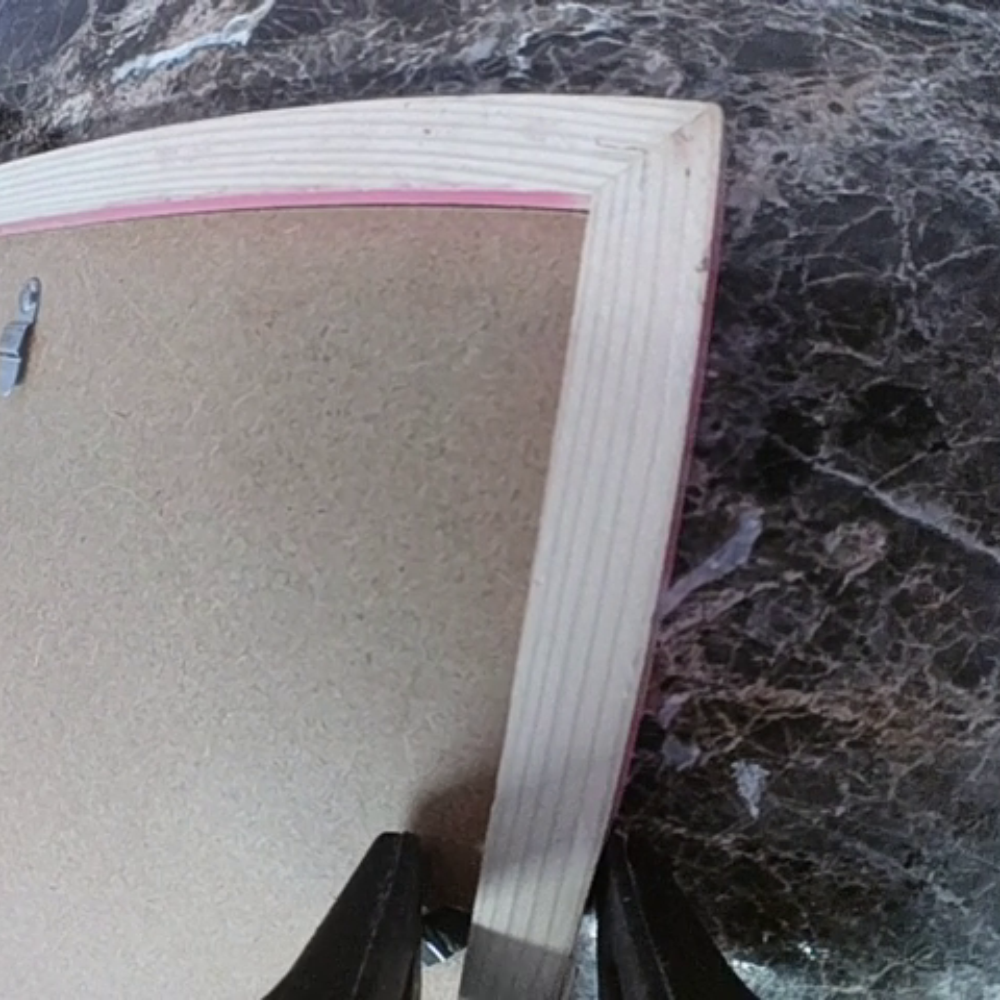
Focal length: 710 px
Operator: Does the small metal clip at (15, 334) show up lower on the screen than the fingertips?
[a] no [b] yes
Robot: a
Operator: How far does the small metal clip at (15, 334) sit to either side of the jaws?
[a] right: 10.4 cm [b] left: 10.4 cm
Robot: b
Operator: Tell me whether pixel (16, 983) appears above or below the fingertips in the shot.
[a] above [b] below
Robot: b
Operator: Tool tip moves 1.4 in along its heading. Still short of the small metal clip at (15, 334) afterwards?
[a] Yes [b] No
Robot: a
